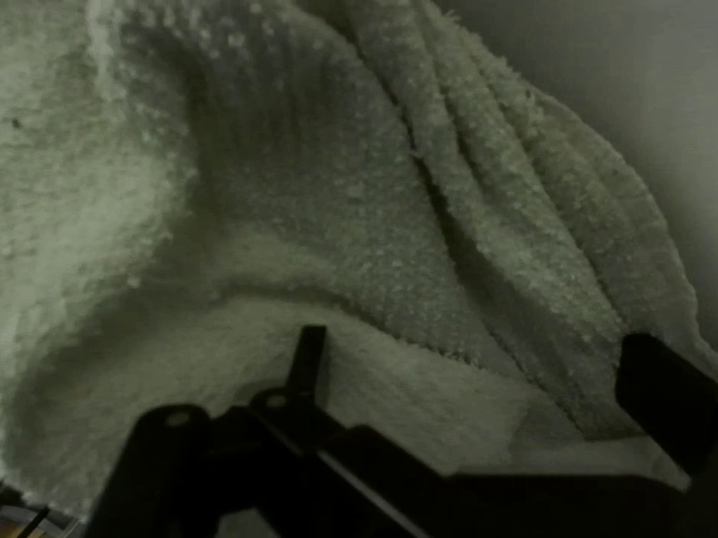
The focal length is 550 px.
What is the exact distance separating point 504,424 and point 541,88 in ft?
0.315

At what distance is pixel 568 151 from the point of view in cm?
12.5

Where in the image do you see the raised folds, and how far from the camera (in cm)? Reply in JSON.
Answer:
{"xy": [513, 217], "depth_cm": 13.4}

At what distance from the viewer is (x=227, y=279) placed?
14.2 centimetres

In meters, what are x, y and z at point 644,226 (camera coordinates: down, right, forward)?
(-0.010, 0.068, 0.129)

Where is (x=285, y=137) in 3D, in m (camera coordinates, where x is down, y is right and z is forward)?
(-0.030, -0.017, 0.125)

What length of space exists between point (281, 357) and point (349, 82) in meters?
0.073

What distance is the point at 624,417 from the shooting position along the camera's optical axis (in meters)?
0.165

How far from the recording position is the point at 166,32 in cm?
9.8

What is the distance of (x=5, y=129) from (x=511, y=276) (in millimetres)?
121

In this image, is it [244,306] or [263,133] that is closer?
[263,133]

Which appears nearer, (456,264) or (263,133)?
(263,133)

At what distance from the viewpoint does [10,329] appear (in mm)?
113

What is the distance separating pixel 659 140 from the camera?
120 mm

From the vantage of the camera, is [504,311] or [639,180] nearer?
[639,180]

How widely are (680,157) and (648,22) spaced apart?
0.031 metres

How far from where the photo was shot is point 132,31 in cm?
9.7

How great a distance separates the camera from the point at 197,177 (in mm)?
119
